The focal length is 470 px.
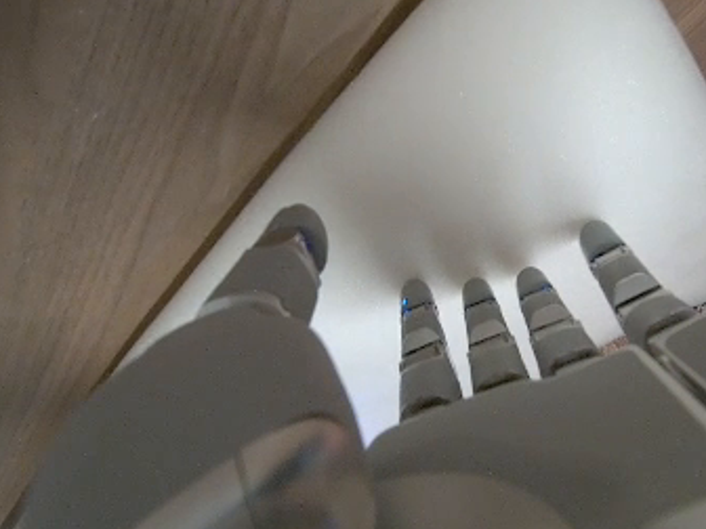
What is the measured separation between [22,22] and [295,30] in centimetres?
7.5

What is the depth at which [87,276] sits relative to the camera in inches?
9.20

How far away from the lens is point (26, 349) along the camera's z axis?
0.261 meters

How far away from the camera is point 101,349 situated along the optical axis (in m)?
0.284

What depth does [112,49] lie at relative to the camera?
158 millimetres

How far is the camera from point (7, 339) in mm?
249

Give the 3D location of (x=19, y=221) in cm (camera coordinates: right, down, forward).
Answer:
(-12.0, -1.5, 19.8)

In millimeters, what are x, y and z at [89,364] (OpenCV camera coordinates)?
(-144, 52, 291)

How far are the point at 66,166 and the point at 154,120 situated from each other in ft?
0.112

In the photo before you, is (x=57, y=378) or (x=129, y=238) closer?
(x=129, y=238)

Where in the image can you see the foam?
(524,131)

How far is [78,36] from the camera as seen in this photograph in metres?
0.152

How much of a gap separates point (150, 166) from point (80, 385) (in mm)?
167

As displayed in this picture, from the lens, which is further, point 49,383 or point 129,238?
point 49,383

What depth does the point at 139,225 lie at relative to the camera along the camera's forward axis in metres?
0.219

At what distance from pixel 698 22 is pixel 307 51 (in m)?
0.230

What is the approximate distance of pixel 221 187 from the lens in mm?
218
